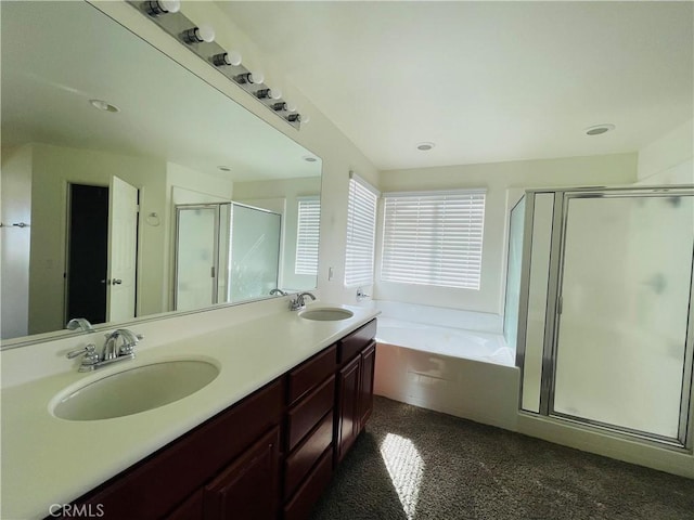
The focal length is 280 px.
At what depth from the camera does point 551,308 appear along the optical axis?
2.21m

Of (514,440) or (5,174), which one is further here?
(514,440)

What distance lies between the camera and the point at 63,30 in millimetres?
861

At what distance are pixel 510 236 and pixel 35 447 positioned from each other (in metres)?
3.57

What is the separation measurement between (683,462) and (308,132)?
11.0 feet

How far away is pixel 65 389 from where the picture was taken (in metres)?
0.75

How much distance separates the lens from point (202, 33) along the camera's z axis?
1123 millimetres

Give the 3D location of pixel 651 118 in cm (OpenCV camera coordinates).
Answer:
(229, -107, 208)

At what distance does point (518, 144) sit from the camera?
2.69 m

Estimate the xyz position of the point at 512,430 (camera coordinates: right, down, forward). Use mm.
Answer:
(1291, 1334, 2158)

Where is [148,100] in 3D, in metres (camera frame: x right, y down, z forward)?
(-0.81, -0.65, 1.12)

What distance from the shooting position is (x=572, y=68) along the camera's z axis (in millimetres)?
1589

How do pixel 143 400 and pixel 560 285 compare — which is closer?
pixel 143 400

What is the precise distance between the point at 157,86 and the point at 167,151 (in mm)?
252

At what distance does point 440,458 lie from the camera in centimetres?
181

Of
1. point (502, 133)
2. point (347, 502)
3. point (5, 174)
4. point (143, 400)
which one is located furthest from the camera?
point (502, 133)

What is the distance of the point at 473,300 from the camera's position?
10.8 feet

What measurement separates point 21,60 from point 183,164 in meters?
0.56

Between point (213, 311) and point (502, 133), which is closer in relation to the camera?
point (213, 311)

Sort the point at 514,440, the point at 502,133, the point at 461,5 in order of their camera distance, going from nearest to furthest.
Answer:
the point at 461,5
the point at 514,440
the point at 502,133

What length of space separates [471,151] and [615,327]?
6.50ft

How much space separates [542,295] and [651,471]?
1246 millimetres

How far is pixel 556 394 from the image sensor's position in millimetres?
2184
